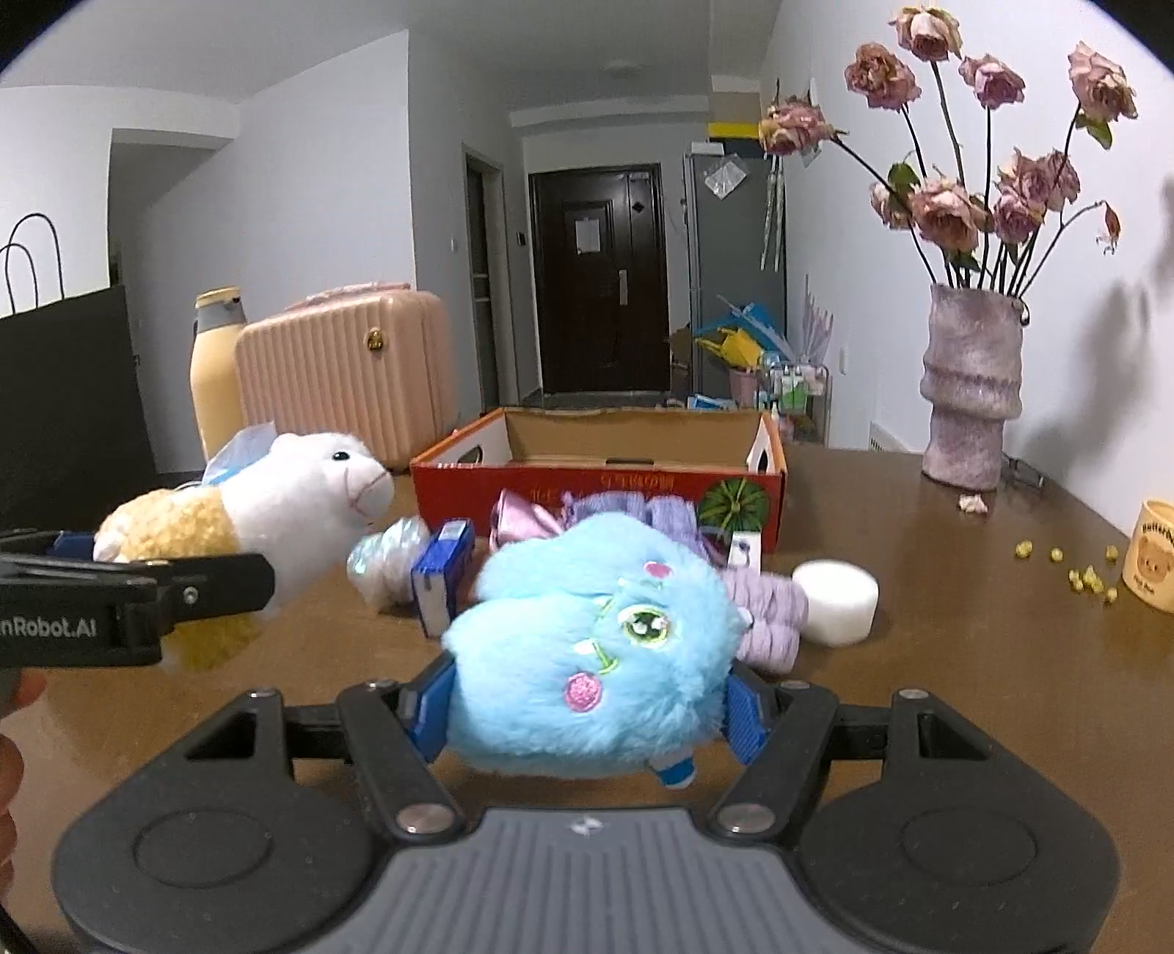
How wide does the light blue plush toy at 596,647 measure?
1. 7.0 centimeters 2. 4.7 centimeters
1
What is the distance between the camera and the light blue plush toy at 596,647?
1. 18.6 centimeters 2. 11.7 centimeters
2
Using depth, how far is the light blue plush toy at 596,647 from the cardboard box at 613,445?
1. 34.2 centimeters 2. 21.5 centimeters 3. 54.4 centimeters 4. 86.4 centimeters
3
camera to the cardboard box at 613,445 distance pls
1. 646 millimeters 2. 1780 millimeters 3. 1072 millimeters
1
